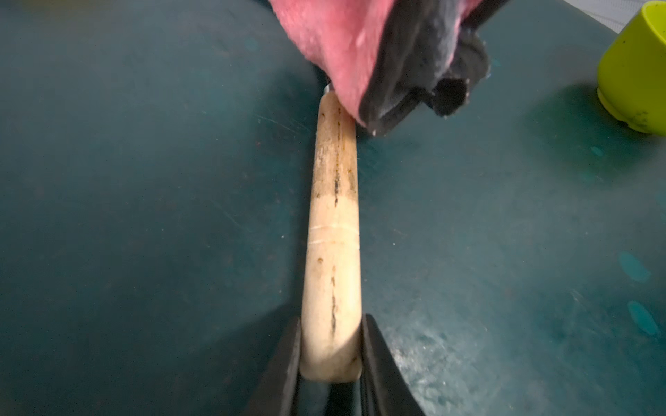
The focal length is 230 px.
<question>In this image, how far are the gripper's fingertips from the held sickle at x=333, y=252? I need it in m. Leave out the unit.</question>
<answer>0.034</answer>
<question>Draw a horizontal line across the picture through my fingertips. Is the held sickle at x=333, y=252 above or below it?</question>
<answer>above</answer>
